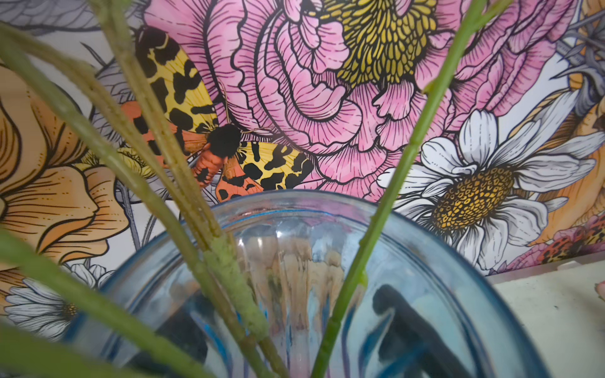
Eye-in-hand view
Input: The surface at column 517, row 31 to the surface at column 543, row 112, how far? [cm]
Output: 9.5cm
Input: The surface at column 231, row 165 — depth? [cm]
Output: 18.7cm
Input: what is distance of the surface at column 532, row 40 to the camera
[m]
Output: 0.188m
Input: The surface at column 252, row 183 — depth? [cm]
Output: 19.7cm
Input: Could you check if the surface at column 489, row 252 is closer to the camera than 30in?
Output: yep
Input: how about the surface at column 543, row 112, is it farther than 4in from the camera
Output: yep
